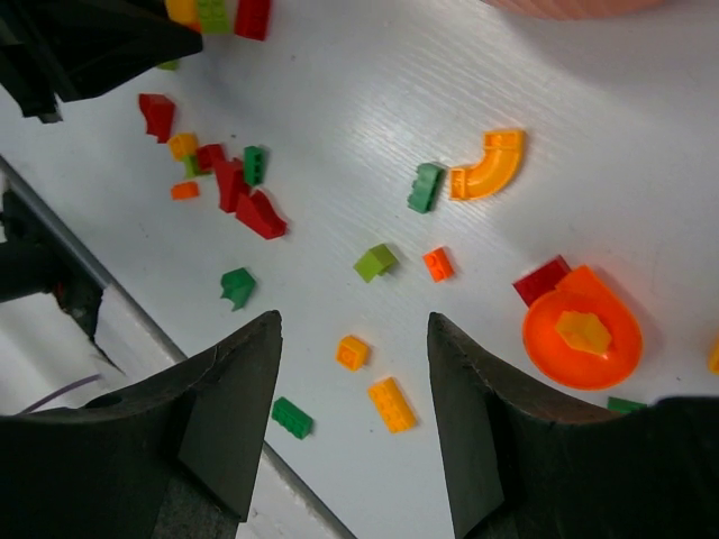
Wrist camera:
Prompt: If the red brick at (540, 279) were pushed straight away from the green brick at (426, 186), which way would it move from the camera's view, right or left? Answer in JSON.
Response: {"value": "right"}

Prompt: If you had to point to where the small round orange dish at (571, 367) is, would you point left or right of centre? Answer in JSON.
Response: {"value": "right"}

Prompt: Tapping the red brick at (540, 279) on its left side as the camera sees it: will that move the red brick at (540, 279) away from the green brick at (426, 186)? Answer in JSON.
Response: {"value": "yes"}

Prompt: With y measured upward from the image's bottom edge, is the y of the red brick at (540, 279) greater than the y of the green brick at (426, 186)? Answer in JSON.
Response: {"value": "no"}

